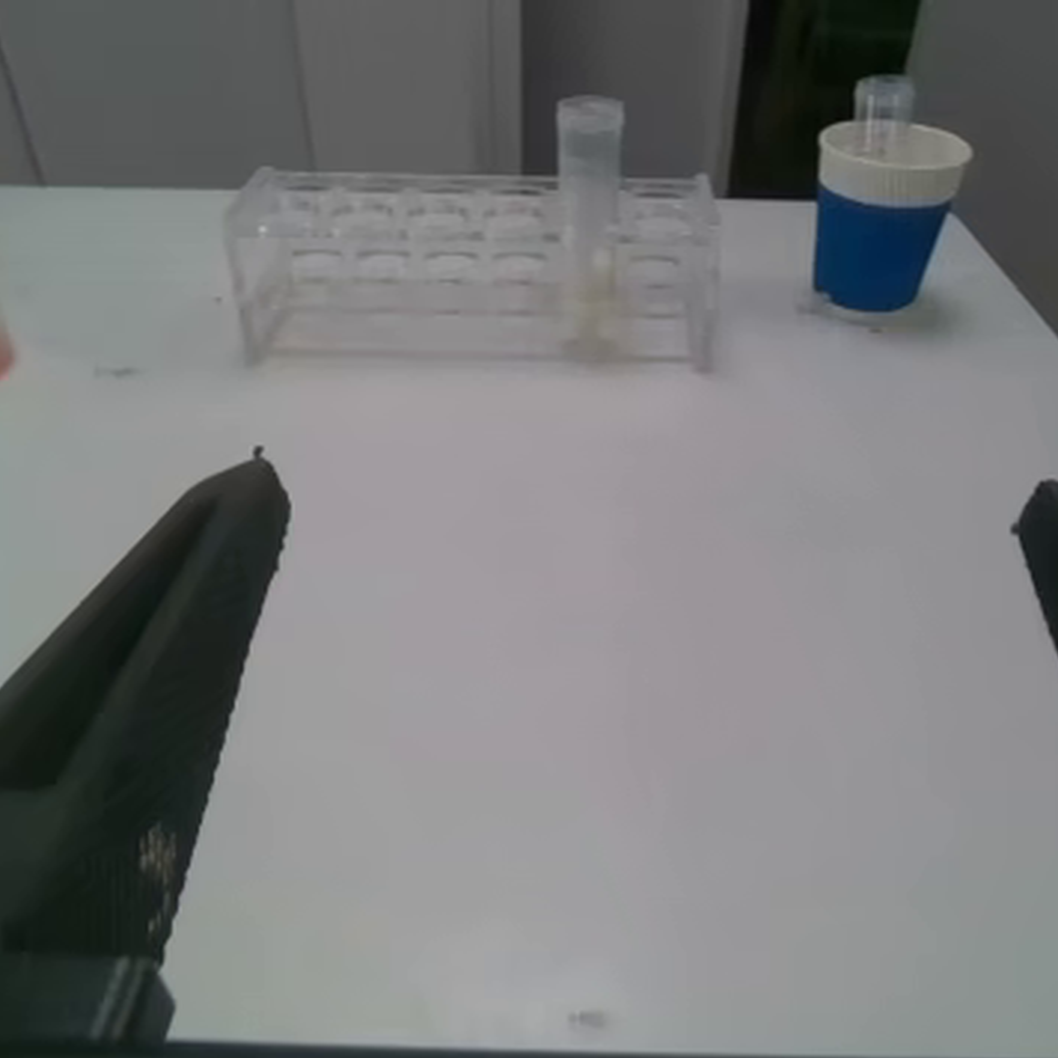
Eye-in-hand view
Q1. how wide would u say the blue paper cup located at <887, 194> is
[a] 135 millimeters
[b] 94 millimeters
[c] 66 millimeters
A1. [c] 66 millimeters

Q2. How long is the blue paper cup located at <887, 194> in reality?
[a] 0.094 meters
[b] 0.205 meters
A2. [a] 0.094 meters

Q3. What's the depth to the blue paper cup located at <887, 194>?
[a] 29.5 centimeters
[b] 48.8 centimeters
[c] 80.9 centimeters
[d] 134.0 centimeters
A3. [b] 48.8 centimeters

